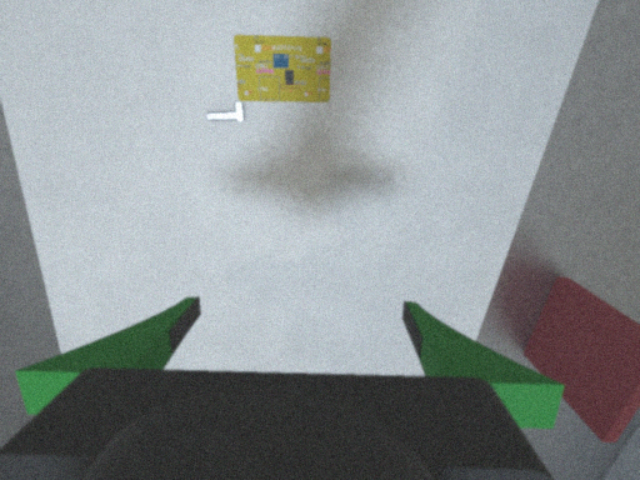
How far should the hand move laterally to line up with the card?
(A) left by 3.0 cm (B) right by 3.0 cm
A
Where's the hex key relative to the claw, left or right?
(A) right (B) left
B
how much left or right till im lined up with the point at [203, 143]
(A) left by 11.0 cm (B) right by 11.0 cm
A
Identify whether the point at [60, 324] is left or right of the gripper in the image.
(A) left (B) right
A
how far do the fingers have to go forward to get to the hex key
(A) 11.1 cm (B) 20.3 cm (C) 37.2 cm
B
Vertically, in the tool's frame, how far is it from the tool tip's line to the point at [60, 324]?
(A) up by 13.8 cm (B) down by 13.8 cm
B
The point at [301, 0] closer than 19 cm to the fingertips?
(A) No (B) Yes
A
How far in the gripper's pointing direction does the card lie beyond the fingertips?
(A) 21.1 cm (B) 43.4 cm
A
